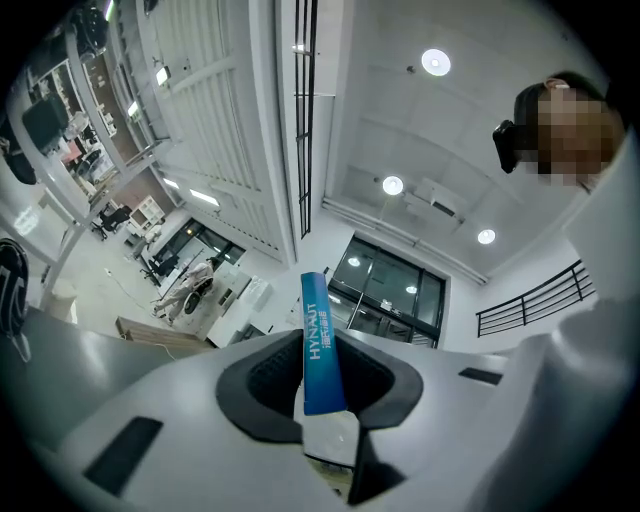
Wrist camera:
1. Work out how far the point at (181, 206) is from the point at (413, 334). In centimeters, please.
About 862.5 centimeters
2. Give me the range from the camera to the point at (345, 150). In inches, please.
About 139.6 inches
